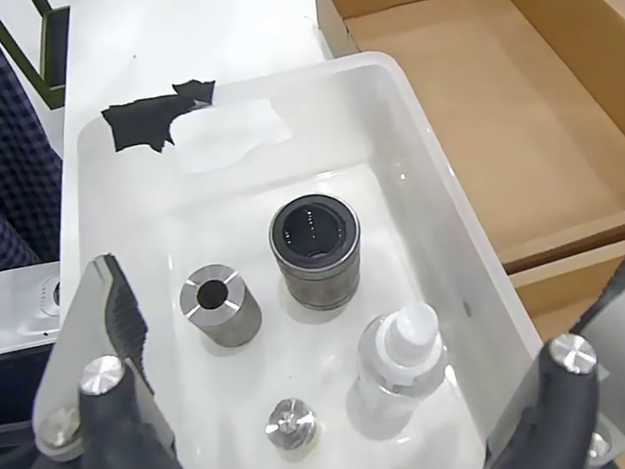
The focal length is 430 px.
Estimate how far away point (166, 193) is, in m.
0.317
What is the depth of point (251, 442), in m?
0.257
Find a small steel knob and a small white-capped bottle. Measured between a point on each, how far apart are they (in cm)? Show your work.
Small steel knob: at (288, 426), depth ≈ 21.3 cm
Small white-capped bottle: at (401, 356), depth ≈ 15.7 cm
Offset across the image ≈ 7.4 cm
Depth offset = 21.3 - 15.7 = 5.6 cm
Total distance = √(offset across the image² + depth offset²) = √(7.4² + 5.6²) = 9.3 cm
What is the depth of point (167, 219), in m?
0.326
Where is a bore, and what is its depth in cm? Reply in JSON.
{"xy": [217, 304], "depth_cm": 25.8}
